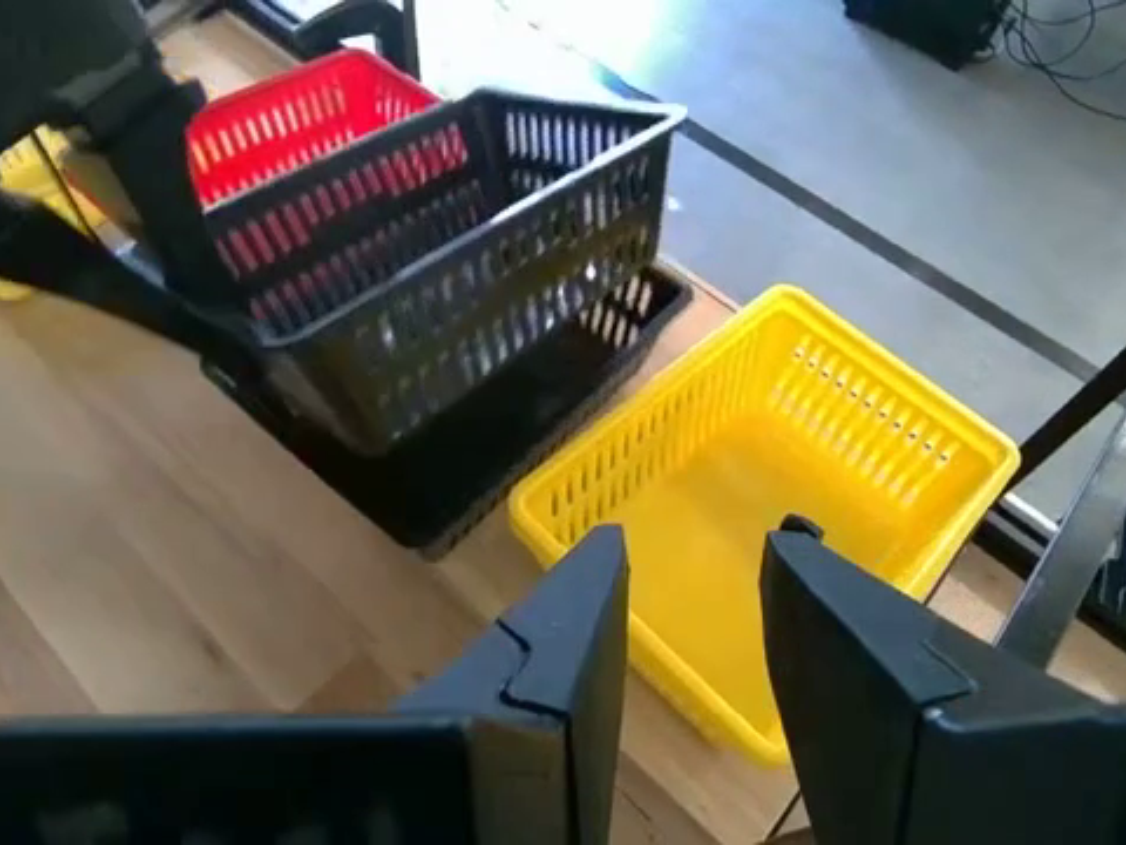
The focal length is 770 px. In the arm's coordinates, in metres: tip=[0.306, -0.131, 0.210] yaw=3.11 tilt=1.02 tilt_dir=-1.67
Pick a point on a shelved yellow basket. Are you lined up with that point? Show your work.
Shelved yellow basket: at (777, 503)
Where the gripper would land if lowered straight down: (595, 837)
Offset right in the picture: about 0.072 m
Offset up in the picture: about 0.121 m
Picture right, in the arm's axes = (cos(yaw), sin(yaw)) = (cos(3.11), sin(3.11)) = (-1.000, 0.032)
Picture up, in the arm's axes = (-sin(yaw), cos(yaw)) = (-0.032, -1.000)
Move = offset right * picture right + offset up * picture up = 0.072 * (-1.000, 0.032) + 0.121 * (-0.032, -1.000) = (-0.076, -0.119) m
Goal = tip + move = (0.306, -0.131) + (-0.076, -0.119) = (0.230, -0.250) m
Length of the move = sqrt((-0.076)^2 + (-0.119)^2) = 0.141 m
Lined up (within 0.02 m)? 0.141 >= 0.02, so no
